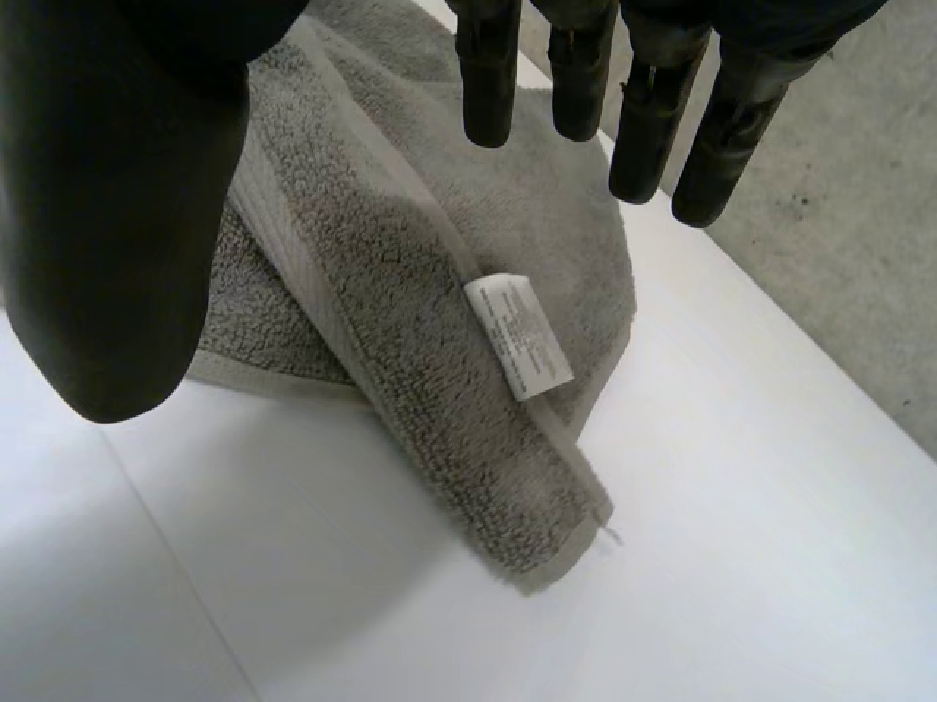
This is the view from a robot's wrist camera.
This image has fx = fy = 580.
1. how long the white label at (x=502, y=299) in real life
Give it in cm.
Roughly 4.7 centimetres
